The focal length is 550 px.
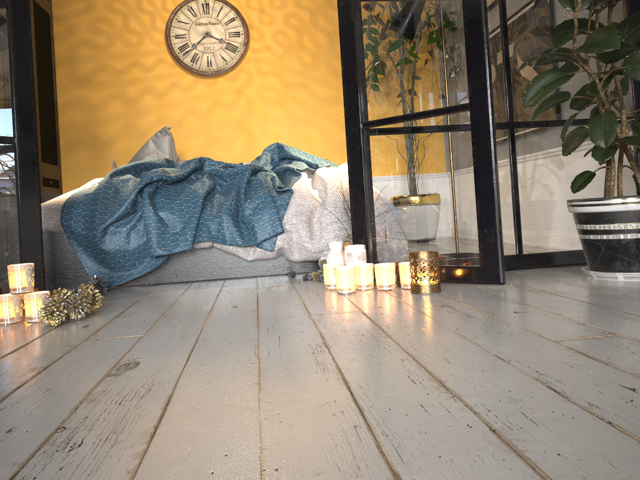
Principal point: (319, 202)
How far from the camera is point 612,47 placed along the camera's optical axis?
166 centimetres

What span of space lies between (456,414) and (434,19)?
5.43ft

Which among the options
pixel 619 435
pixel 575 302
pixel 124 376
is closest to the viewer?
pixel 619 435

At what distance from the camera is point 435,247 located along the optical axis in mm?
2127

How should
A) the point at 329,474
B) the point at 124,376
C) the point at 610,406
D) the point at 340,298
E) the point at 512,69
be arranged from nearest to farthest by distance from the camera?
1. the point at 329,474
2. the point at 610,406
3. the point at 124,376
4. the point at 340,298
5. the point at 512,69

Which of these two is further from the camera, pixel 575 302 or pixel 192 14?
pixel 192 14

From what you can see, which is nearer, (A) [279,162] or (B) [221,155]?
(A) [279,162]

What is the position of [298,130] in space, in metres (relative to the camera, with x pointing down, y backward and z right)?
(-0.65, -5.01, -0.20)

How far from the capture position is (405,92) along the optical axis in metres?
2.19

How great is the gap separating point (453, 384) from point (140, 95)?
4.48m

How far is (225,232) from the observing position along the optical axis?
2.66 m

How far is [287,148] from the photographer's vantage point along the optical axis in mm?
3243

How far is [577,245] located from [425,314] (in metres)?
1.23

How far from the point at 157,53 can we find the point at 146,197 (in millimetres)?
2655

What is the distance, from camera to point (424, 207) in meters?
2.15

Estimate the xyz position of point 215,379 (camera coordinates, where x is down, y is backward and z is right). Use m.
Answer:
(0.34, -1.07, -0.20)

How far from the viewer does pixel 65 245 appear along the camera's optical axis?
8.82 feet

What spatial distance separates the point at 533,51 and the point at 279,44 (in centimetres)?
296

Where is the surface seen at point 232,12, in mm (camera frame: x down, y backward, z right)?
(-1690, -4917, -781)

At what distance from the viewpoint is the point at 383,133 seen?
2261 millimetres

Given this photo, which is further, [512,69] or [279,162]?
[279,162]

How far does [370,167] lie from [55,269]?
1608 millimetres

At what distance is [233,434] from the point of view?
79 centimetres
